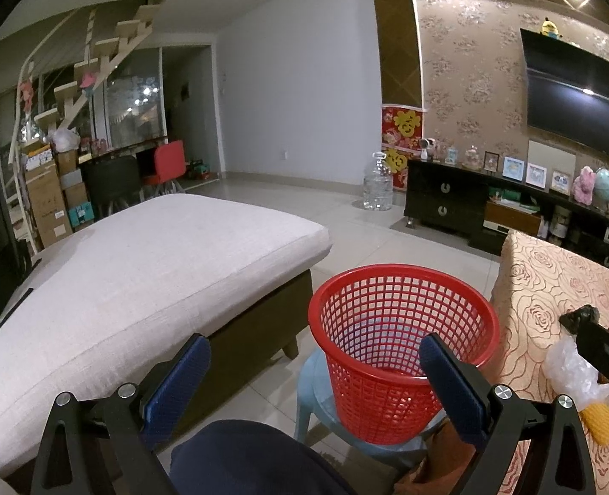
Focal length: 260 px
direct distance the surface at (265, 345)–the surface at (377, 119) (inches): 76.3
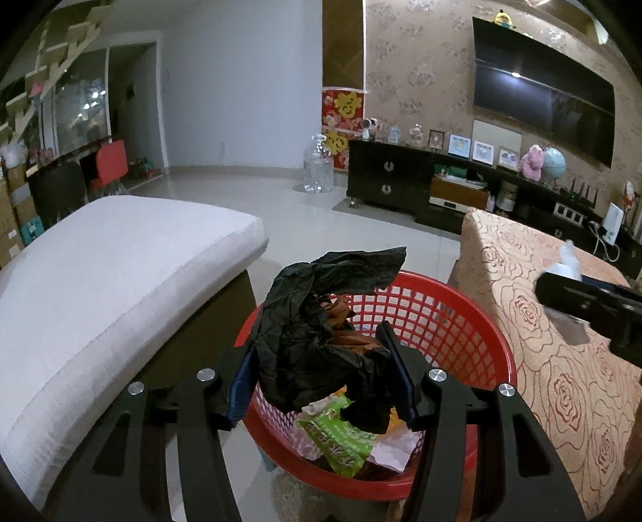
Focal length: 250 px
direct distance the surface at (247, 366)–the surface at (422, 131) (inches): 59.5
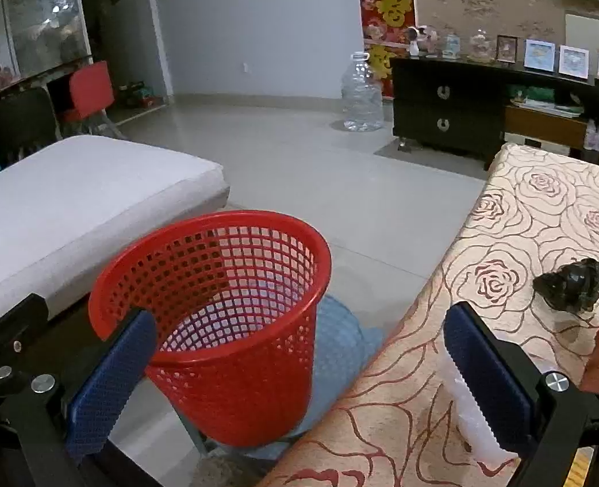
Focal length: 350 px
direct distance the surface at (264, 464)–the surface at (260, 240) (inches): 9.5
